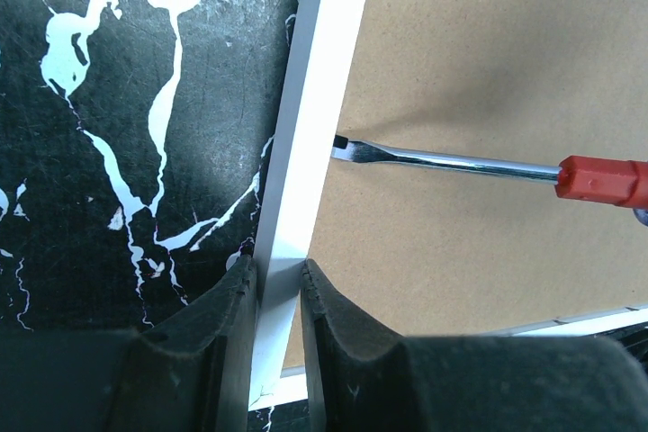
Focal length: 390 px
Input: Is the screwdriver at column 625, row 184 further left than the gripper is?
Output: No.
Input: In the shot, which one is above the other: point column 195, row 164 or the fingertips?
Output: Point column 195, row 164.
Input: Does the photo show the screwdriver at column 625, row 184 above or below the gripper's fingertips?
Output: Above.
